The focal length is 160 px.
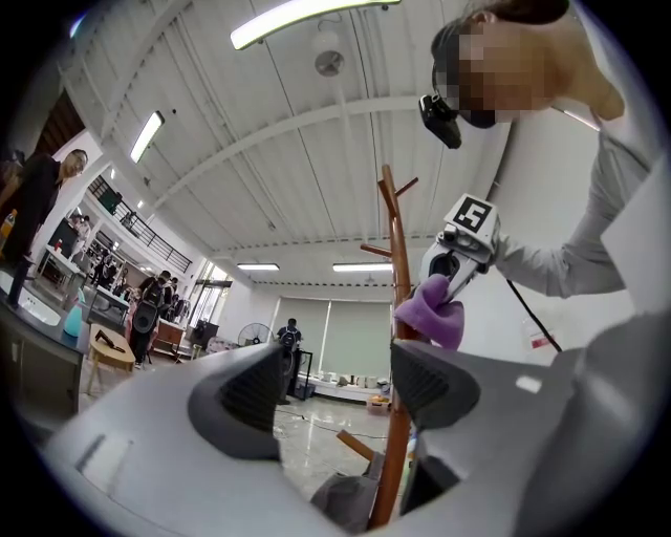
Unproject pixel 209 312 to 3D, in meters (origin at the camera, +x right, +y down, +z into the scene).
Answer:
(-4.123, 1.471, 4.098)

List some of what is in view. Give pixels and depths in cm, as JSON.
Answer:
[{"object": "cloth", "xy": [432, 314], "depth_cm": 19.6}, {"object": "pole", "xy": [401, 275], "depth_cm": 27.8}]

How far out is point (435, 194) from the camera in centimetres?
164.3

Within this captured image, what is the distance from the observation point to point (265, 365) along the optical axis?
0.220ft

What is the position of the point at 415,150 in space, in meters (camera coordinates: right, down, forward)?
(0.770, -1.155, 1.269)

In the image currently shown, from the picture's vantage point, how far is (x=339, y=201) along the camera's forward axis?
196.1cm

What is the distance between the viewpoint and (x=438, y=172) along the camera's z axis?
4.607 ft

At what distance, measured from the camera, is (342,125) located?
116.8 centimetres

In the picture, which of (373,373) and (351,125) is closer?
(351,125)

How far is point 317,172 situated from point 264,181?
0.72m

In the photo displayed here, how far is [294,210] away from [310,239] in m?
0.66

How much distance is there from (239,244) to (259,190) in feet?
5.72

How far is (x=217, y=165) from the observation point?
1.55 meters

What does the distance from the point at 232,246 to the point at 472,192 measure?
14.697 ft

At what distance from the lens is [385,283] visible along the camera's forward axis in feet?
12.70

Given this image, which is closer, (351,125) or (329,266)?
(351,125)

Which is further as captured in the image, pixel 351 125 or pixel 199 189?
pixel 199 189

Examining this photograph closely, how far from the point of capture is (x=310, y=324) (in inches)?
158.29
